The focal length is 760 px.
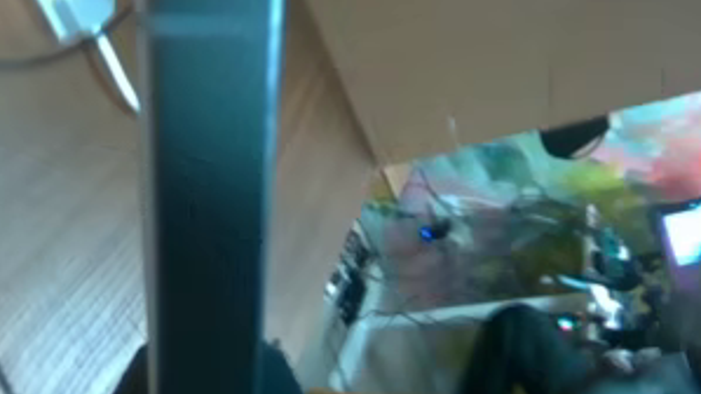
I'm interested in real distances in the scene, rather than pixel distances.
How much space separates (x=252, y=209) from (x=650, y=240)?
2.575 meters

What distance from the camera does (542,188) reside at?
259.3 cm

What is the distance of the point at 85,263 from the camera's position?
503 millimetres

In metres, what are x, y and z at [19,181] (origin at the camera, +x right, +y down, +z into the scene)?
(-0.210, -0.008, 0.460)

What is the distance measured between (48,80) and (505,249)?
7.277 feet

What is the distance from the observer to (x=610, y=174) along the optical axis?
2545 millimetres

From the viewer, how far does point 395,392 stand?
256.5 cm

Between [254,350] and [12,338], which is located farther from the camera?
[12,338]

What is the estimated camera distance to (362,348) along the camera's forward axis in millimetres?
2644

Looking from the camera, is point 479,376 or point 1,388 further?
point 479,376

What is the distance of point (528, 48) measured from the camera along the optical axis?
884 mm

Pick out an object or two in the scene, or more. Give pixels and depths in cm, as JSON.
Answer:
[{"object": "phone", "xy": [212, 45], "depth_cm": 4.7}]

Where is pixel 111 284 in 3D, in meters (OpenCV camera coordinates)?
(-0.168, 0.062, 0.522)

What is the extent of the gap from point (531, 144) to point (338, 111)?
5.590ft

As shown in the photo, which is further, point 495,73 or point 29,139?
point 495,73

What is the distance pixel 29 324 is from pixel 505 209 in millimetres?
2304

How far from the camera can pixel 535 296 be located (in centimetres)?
238.2

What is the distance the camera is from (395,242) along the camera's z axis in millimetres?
2794
